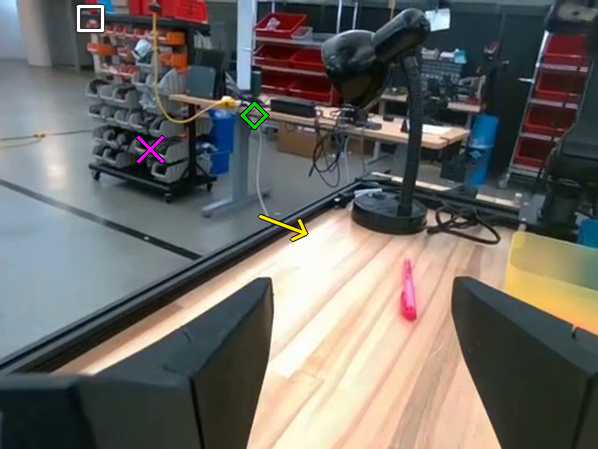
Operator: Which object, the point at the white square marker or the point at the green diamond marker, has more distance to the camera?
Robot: the point at the white square marker
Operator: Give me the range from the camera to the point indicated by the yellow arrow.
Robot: 0.60 m
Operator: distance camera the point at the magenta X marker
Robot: 3.09 m
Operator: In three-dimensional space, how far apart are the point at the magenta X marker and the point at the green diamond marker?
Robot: 1.08 m
